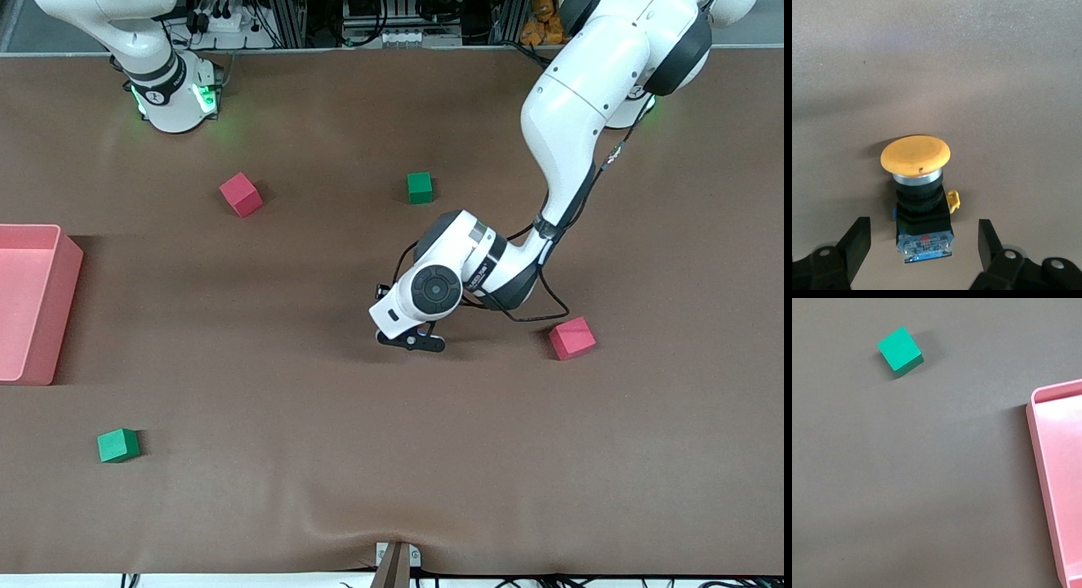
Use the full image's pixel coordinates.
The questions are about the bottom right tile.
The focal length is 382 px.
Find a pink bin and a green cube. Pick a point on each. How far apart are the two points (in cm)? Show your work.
Pink bin: at (1047, 499), depth ≈ 56.9 cm
Green cube: at (899, 350), depth ≈ 55.7 cm
Difference across the image ≈ 31.0 cm
Depth difference = 56.9 - 55.7 = 1.2 cm
Distance = √(difference across the image² + depth difference²) = √(31.0² + 1.2²) = 31.0 cm
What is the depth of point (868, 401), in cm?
61.3
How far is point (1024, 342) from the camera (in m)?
0.597
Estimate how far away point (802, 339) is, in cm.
60.7
